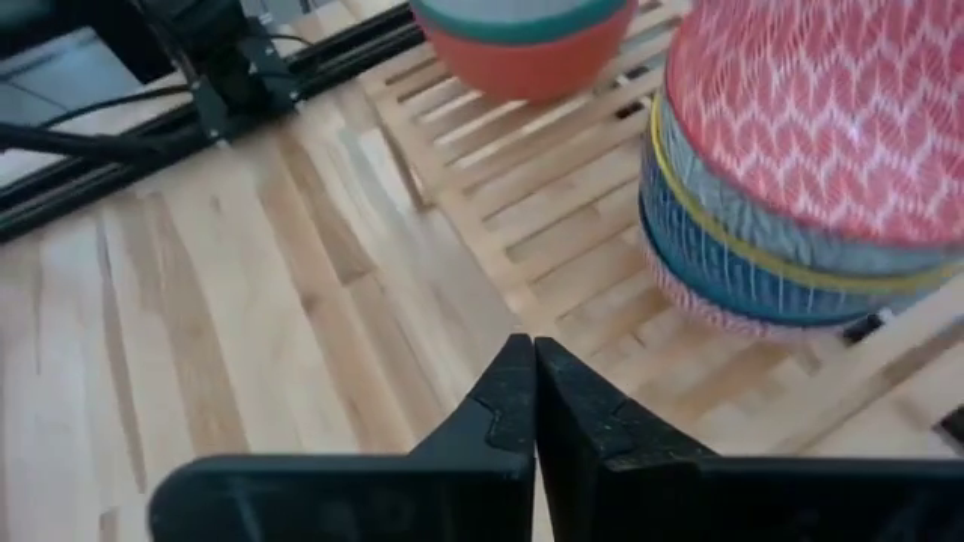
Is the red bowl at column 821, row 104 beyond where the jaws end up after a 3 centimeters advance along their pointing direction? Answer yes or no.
Yes

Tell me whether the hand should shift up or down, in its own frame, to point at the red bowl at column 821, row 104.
Up

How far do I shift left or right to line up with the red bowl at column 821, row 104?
Right by 91 millimeters

